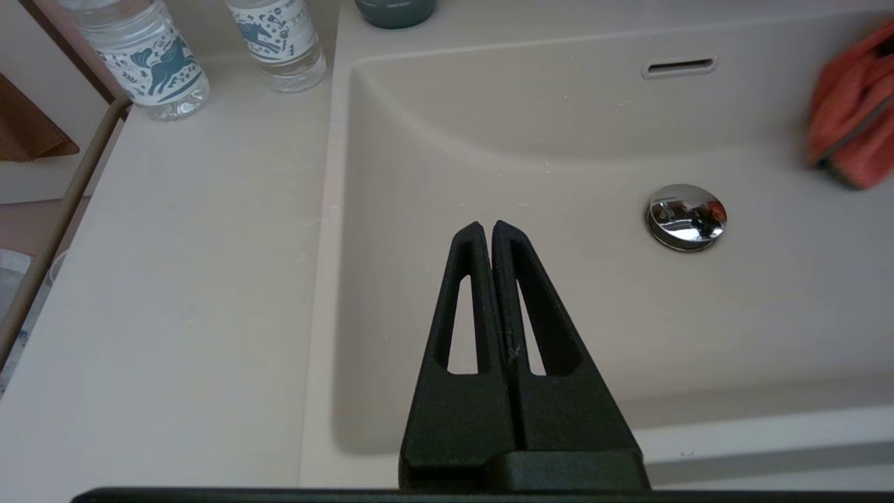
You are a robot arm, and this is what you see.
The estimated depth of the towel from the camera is 32.0 cm.
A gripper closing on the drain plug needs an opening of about 5.6 cm.
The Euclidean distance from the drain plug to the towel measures 12.5 cm.
